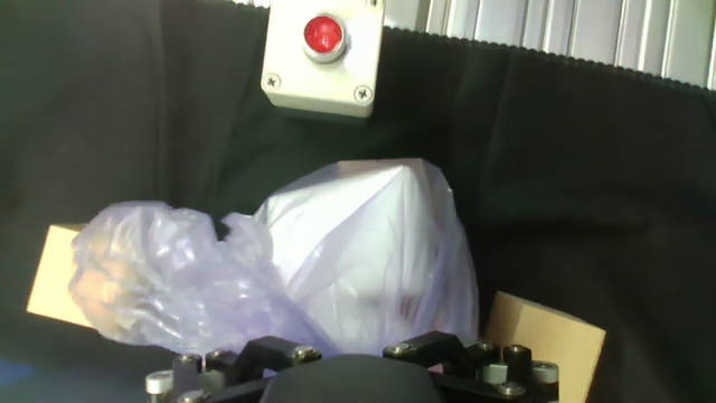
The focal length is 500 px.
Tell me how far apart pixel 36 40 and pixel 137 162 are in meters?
0.125

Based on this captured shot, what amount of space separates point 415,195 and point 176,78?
0.232m

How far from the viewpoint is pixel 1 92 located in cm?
39.3

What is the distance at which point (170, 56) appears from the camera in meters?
0.397

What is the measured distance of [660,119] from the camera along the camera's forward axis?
0.399m

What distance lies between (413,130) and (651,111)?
0.188 meters

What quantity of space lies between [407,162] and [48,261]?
0.247 meters

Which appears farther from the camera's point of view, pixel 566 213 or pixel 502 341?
pixel 566 213

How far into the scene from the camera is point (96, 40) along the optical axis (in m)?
0.397

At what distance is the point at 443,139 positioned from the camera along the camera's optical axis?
1.298 feet

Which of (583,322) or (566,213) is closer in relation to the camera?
(583,322)

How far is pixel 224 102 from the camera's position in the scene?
0.396 metres

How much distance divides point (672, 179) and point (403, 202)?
255mm

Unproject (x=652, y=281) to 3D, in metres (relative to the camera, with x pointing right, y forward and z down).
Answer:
(0.224, 0.391, 0.065)

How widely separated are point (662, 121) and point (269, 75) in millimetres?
306

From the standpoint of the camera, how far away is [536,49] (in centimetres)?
40.5

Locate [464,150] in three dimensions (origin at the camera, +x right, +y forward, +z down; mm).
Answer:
(81, 395, -36)

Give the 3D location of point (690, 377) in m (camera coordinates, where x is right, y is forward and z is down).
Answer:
(0.252, 0.387, 0.138)

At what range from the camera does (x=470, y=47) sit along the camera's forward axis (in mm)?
402

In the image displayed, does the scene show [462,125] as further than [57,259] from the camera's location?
Yes

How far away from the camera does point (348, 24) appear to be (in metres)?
0.320
